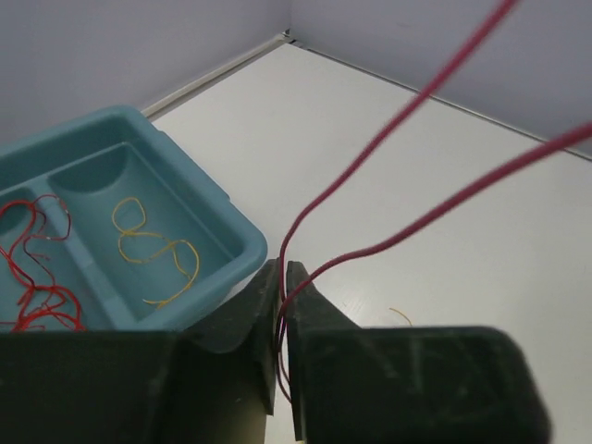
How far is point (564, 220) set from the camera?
19.34 inches

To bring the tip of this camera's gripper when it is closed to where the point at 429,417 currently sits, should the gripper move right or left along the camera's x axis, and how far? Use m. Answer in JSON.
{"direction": "right", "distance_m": 0.017}

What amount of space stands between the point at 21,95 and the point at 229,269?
0.38 metres

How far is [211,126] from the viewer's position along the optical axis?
22.76 inches

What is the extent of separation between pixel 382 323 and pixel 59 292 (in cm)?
33.7

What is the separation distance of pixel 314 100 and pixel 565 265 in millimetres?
451

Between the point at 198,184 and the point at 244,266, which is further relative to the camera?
the point at 198,184

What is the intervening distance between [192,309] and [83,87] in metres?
0.40

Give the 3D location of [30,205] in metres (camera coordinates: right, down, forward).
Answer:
(-0.310, -0.025, 0.413)

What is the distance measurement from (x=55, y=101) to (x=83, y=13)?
11.9 centimetres

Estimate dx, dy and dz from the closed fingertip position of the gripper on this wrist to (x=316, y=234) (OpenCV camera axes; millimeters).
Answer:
(28, -7, 304)

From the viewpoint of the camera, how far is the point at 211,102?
62.1 cm

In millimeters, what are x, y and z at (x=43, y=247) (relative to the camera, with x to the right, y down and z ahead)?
(-286, 23, 400)

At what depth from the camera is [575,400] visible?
0.34 meters

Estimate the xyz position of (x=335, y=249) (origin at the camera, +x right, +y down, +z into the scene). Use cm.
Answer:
(4.4, 2.7, 44.0)

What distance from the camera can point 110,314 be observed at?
31.7 cm

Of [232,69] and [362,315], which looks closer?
[362,315]

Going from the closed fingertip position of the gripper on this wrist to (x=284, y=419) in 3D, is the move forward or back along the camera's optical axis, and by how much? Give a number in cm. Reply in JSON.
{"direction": "forward", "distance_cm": 17.2}

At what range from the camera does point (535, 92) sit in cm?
61.9

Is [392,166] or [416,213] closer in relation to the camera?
[416,213]

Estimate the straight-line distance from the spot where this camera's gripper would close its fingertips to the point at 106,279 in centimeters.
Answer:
24.6

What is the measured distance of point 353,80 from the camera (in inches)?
27.24

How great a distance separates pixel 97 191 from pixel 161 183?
0.10 metres

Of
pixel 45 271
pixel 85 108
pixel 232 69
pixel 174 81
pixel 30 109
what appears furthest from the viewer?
pixel 232 69

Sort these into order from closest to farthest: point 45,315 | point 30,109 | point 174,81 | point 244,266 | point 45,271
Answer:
point 244,266
point 45,315
point 45,271
point 30,109
point 174,81

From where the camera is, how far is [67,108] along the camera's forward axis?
0.50 m

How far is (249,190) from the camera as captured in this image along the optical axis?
495 millimetres
